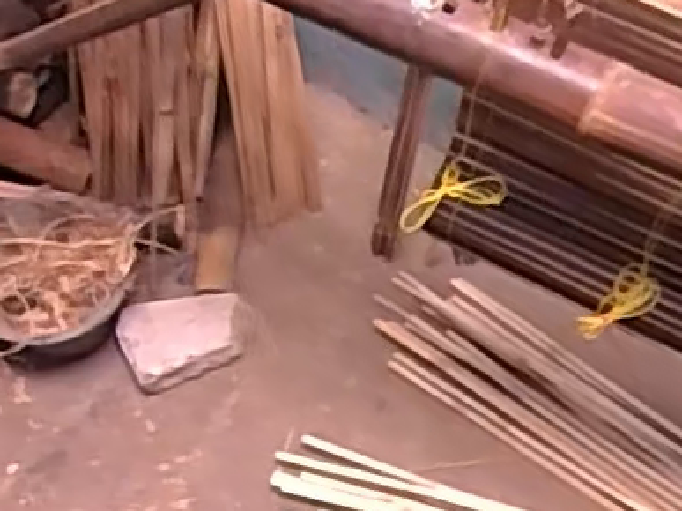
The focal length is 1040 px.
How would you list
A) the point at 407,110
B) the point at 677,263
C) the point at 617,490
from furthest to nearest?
the point at 407,110 > the point at 617,490 > the point at 677,263

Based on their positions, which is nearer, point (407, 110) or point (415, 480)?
point (415, 480)

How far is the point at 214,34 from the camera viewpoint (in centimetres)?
159.6

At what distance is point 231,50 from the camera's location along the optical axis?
1.616 m

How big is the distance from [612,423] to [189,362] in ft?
2.156

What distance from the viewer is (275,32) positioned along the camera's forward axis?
1.583 m

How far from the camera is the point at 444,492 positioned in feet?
5.034

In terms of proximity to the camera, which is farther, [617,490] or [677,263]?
[617,490]

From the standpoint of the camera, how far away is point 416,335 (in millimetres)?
1674

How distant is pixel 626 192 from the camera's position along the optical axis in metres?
1.022

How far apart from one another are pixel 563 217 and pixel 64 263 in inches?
32.60

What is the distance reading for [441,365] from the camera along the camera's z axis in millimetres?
1641

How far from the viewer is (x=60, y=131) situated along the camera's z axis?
1816 millimetres

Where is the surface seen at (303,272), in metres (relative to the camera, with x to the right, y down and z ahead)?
(-0.064, 0.029, 1.791)

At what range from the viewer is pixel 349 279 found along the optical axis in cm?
177.7

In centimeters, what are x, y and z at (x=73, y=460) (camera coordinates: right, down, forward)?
(-40.9, 31.3, 157.8)

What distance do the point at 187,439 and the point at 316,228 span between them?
1.394 feet

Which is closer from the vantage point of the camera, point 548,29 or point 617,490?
point 548,29

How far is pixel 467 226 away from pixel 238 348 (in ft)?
2.045

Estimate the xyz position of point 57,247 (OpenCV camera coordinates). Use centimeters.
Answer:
(-43.5, -1.2, 158.9)

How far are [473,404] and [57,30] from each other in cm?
87.0

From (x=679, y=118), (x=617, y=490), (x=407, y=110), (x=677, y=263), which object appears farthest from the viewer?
(x=407, y=110)

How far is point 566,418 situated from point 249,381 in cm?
49.4
